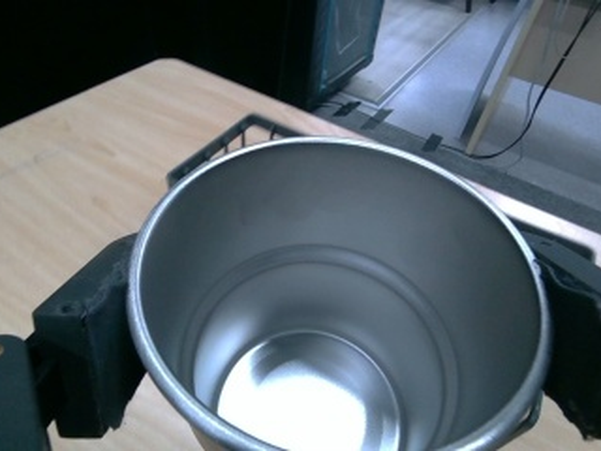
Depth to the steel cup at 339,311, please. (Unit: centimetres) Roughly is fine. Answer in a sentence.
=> I'd estimate 13 centimeters.
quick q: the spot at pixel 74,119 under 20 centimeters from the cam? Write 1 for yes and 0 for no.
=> 0
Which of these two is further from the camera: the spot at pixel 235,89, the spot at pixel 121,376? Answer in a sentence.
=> The spot at pixel 235,89 is the farther one.
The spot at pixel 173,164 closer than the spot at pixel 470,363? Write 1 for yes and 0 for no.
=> 0
